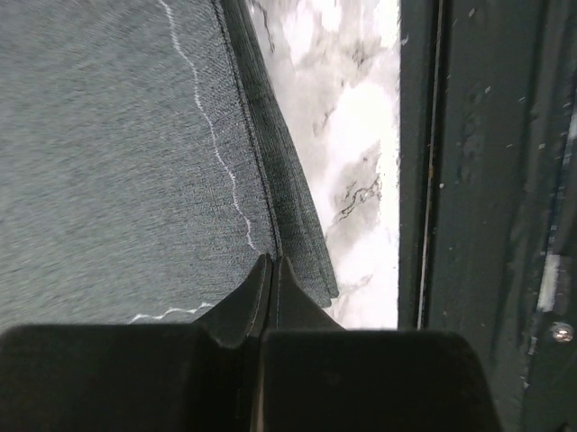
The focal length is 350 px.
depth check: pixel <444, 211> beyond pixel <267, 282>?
yes
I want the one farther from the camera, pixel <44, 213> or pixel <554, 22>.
pixel <44, 213>
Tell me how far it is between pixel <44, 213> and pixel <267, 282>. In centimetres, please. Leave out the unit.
16.6
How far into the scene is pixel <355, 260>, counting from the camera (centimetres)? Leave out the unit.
20.0
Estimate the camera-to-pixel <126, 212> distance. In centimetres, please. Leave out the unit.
19.9
